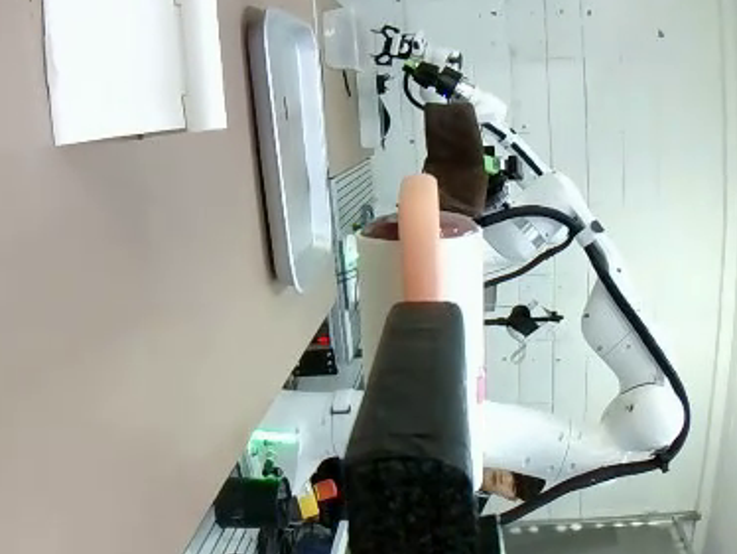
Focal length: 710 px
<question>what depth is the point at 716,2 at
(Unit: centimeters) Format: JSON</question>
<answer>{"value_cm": 336.3}</answer>
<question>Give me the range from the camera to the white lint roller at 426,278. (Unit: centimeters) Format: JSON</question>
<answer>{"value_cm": 15.9}</answer>
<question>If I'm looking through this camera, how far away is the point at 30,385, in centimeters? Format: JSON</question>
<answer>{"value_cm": 36.1}</answer>
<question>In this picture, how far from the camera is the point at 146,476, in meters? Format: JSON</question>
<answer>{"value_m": 0.497}</answer>
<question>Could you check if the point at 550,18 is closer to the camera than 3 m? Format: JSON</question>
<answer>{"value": false}</answer>
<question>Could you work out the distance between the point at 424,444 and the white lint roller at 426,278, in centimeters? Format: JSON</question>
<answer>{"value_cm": 6.6}</answer>
